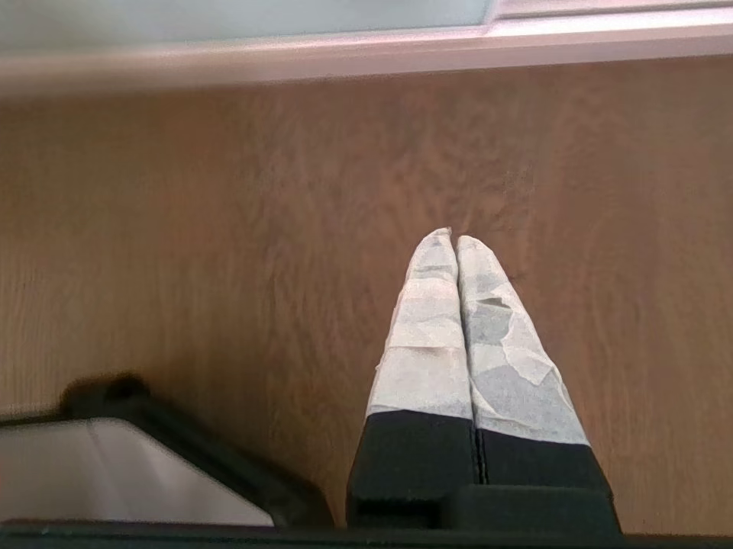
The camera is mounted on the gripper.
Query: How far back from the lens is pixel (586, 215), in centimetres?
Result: 64.8 centimetres
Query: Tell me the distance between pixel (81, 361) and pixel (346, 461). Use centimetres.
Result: 36.7 centimetres
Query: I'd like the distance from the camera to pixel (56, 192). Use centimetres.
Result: 66.8 centimetres
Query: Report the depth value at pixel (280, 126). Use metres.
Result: 0.657 metres
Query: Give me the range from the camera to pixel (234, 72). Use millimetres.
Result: 635 millimetres
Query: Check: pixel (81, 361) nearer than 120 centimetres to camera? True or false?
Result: true
